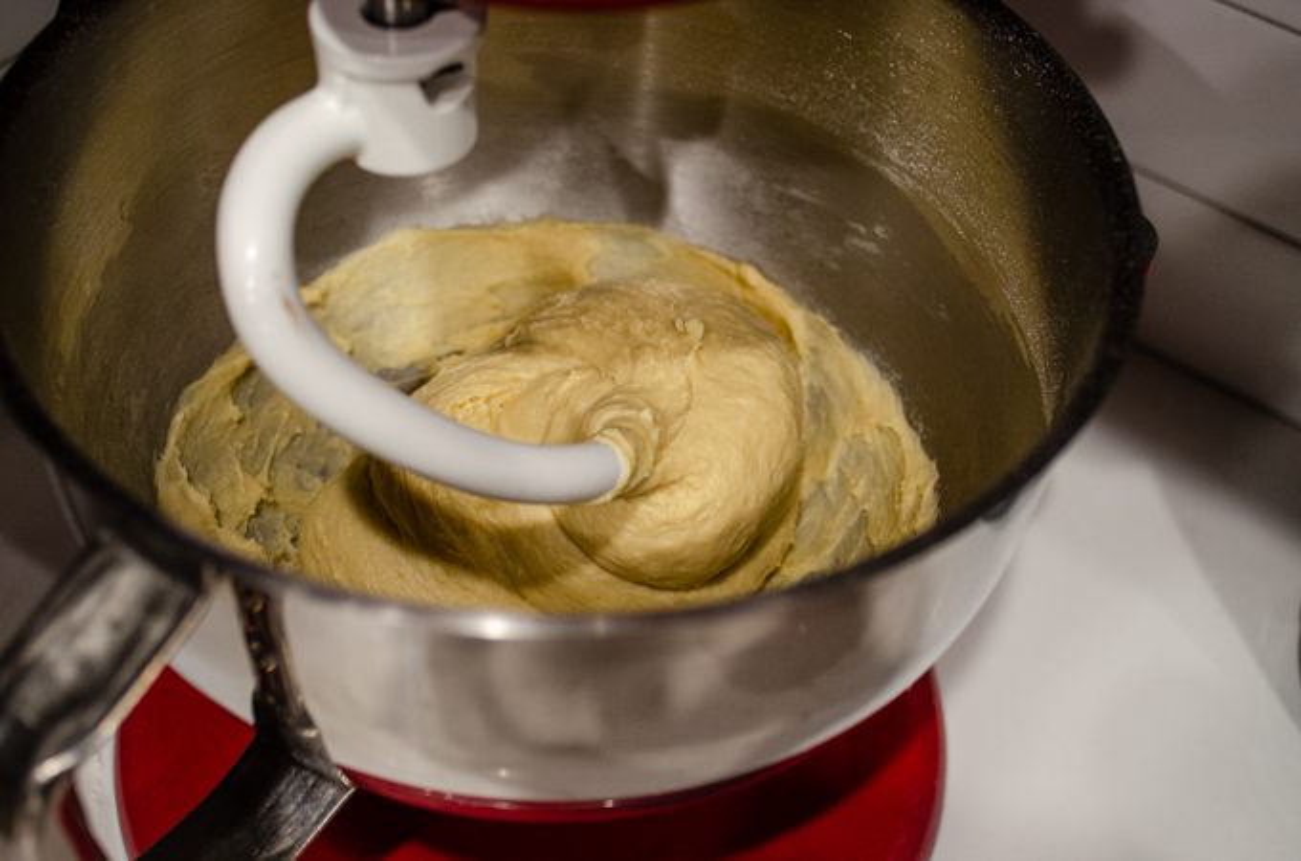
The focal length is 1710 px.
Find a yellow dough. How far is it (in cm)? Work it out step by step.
Pixel: (565, 370)
Endpoints: (169, 433), (915, 433)
Size in the image = 915 - 169 = 746 px
Actual size ≈ 16.0 cm
Depth = focal length × actual size / size in the image = 1710 × 16.0 / 746 = 36.7 cm
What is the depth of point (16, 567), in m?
0.39
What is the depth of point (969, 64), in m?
0.33
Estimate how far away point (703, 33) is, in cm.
36.7
